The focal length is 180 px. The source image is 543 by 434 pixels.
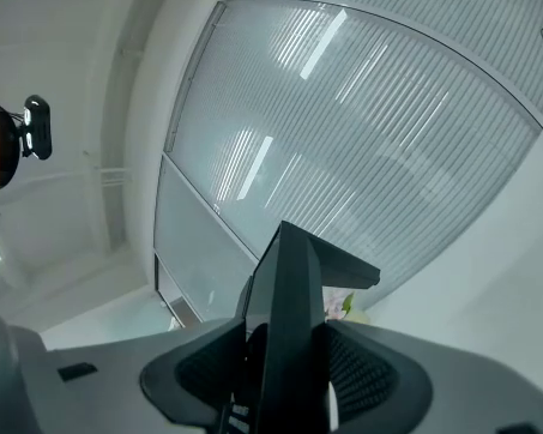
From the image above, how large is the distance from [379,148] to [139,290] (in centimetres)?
272.0

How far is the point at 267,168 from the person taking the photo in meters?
0.700

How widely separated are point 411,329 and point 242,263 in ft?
2.408

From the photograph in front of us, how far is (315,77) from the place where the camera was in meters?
0.525

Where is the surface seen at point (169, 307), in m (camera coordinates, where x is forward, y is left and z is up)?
(1.913, 1.264, -1.086)

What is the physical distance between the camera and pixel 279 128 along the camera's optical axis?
640mm

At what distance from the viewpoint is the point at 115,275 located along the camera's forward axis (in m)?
1.946

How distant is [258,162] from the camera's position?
72.1 cm

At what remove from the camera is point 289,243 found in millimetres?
130

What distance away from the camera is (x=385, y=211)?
1.605ft

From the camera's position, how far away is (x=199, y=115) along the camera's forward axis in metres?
0.885

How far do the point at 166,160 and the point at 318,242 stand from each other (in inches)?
51.76

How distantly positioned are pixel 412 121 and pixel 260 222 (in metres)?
0.644

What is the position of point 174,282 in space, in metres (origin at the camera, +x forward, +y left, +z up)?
(1.447, 0.867, -0.566)

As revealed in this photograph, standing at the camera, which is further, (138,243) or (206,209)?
(138,243)

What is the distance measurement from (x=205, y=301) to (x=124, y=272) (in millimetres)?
1737

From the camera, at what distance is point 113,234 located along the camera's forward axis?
2079 millimetres

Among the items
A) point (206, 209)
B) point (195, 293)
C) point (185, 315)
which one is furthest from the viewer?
point (185, 315)

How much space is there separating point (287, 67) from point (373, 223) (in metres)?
0.632

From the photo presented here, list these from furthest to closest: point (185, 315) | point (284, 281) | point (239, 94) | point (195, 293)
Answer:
point (185, 315), point (195, 293), point (239, 94), point (284, 281)

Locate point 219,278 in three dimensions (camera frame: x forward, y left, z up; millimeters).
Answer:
(1011, 306, -359)

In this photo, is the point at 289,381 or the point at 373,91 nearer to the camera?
the point at 289,381

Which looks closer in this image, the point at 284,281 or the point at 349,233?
the point at 284,281
